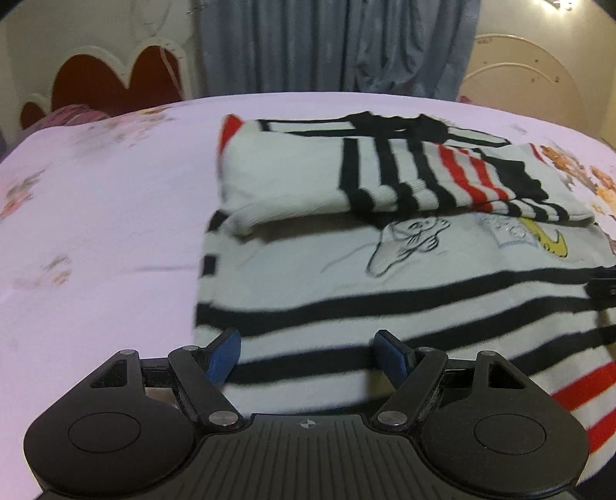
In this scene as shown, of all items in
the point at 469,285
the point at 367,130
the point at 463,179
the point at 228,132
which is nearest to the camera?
the point at 469,285

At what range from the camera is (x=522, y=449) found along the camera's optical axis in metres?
0.039

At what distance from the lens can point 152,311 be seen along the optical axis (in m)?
0.146

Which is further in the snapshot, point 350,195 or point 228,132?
point 228,132

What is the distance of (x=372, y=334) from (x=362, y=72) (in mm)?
1498

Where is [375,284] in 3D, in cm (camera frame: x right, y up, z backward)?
(3.8, -1.1, -16.2)

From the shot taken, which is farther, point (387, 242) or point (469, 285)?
point (387, 242)

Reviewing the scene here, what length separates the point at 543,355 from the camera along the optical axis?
120 mm

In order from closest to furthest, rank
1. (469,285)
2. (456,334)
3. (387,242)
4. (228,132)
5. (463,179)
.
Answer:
(456,334), (469,285), (387,242), (463,179), (228,132)

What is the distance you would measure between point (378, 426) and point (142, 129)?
472 millimetres

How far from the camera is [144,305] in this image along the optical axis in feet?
0.489

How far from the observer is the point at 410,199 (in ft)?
0.679

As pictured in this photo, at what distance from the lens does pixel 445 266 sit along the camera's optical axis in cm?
17.2

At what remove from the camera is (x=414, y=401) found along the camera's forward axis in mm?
68

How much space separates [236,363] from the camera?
0.420 feet

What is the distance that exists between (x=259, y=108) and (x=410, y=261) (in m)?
0.345

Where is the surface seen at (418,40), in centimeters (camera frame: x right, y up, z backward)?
(52.6, 108.2, -98.5)

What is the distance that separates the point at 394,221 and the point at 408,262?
0.134 ft

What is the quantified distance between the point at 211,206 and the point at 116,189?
122mm

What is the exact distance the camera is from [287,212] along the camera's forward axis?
0.633 feet

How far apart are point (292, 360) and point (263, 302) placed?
0.038 metres

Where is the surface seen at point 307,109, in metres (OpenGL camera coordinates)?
(-0.001, 0.230, -0.380)

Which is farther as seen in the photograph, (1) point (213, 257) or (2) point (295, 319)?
(1) point (213, 257)
